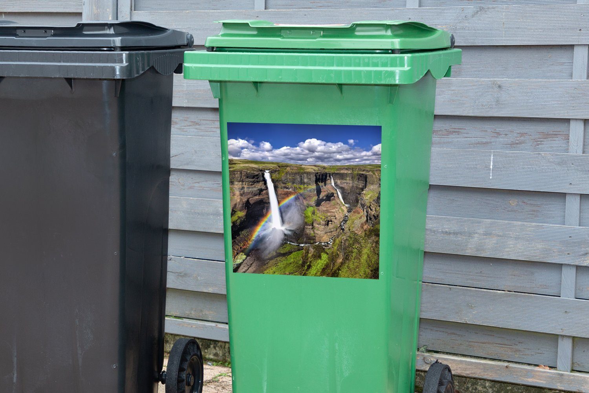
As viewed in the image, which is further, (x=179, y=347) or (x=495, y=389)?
(x=495, y=389)

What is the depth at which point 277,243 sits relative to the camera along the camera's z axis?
89.1 inches

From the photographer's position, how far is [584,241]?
3010 millimetres

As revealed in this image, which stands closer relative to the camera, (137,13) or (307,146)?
(307,146)

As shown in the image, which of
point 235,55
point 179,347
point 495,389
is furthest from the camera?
point 495,389

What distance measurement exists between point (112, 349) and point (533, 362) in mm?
2099

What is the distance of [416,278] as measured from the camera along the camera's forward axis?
8.81ft

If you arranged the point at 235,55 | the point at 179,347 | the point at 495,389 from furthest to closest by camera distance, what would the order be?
1. the point at 495,389
2. the point at 179,347
3. the point at 235,55

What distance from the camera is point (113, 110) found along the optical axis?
2.25m

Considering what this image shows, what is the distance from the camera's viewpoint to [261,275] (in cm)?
232

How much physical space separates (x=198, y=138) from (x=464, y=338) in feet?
5.89

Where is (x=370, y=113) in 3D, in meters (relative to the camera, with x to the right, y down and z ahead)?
(0.26, -0.28, 2.13)

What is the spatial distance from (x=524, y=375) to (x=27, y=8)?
3.42 metres

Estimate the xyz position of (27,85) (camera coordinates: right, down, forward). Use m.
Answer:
(-0.97, -0.40, 2.27)

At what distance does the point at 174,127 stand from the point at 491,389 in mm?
2225

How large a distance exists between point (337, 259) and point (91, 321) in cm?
99

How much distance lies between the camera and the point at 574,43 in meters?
2.90

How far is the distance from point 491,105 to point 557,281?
0.93 meters

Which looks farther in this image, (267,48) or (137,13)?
(137,13)

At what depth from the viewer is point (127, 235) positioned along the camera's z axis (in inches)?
93.7

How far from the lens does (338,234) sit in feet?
7.32

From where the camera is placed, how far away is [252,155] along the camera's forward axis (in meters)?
2.23

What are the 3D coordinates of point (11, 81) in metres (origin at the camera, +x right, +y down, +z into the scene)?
(-1.03, -0.42, 2.27)
